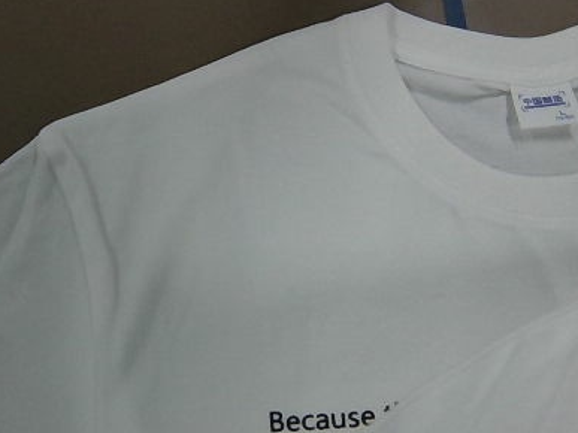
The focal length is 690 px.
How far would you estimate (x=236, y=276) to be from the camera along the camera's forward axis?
317 millimetres

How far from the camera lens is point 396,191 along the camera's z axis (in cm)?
33.1

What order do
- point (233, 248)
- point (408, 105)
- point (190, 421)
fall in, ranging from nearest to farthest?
point (190, 421)
point (233, 248)
point (408, 105)

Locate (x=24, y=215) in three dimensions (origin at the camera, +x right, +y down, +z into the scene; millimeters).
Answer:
(-126, 0, 320)

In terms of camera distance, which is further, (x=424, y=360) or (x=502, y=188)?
(x=502, y=188)

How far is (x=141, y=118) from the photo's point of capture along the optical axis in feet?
1.098

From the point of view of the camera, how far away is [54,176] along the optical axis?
1.063 ft

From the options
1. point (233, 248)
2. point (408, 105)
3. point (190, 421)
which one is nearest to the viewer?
point (190, 421)

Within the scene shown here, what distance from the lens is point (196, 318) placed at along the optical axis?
31.1 centimetres

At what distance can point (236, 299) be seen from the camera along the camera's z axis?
31.5 cm

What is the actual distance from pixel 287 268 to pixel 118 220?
0.082 metres

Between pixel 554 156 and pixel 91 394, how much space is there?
0.242 metres

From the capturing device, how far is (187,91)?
340 mm

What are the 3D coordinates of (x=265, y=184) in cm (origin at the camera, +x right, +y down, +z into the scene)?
(-1.1, -1.5, 32.9)

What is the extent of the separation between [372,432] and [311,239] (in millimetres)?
87

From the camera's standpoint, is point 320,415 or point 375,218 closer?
point 320,415

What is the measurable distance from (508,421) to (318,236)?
4.43 inches

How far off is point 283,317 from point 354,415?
5.1 centimetres

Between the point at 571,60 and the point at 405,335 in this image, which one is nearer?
the point at 405,335

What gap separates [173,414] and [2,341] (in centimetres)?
8.5

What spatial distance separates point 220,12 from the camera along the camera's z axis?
0.354m

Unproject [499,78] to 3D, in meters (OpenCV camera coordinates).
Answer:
(0.104, -0.069, 0.349)

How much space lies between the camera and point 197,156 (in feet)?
1.085
